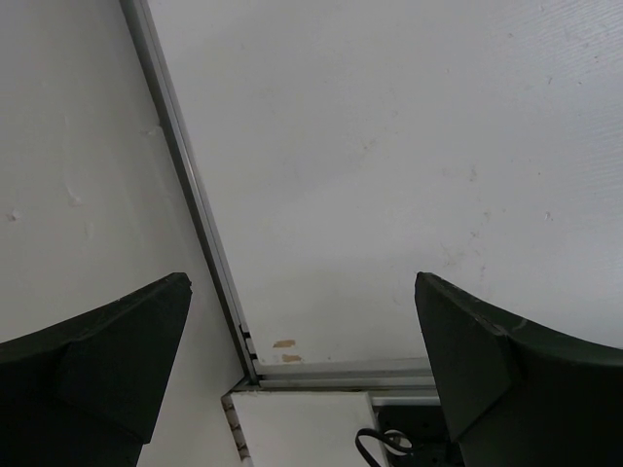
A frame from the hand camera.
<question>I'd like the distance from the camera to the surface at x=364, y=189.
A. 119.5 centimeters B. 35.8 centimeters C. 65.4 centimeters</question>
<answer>B</answer>
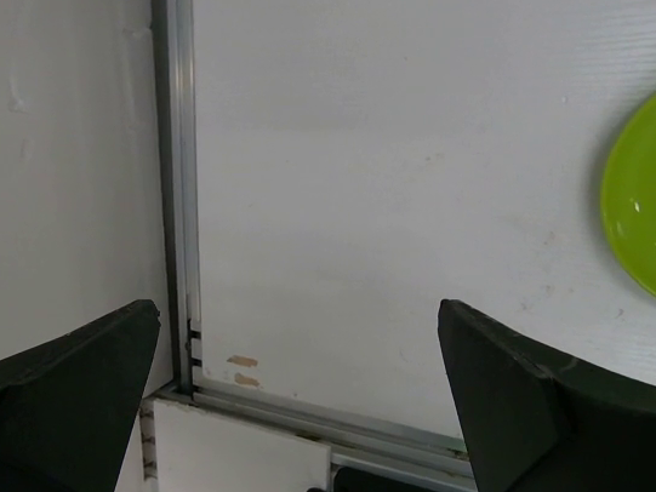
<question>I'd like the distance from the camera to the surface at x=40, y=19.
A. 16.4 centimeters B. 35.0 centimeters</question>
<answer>B</answer>
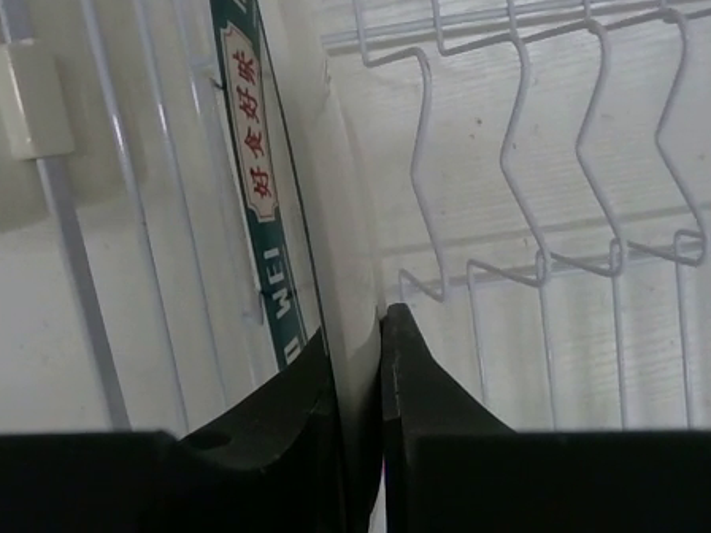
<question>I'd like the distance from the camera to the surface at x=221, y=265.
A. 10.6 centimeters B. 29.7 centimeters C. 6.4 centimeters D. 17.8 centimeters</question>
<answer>B</answer>
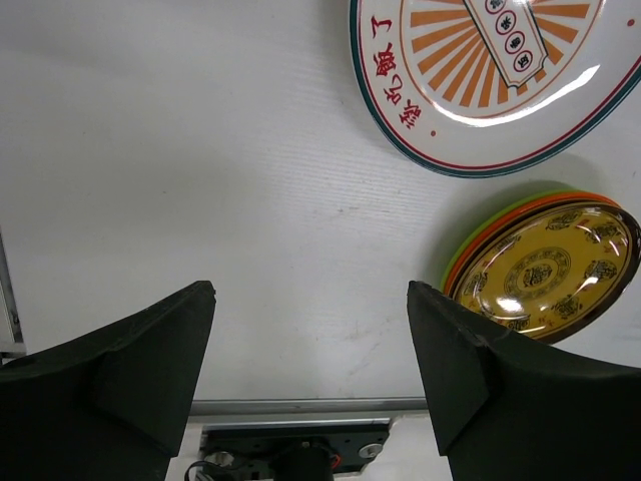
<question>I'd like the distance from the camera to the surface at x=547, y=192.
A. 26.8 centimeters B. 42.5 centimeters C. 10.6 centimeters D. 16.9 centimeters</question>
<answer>A</answer>
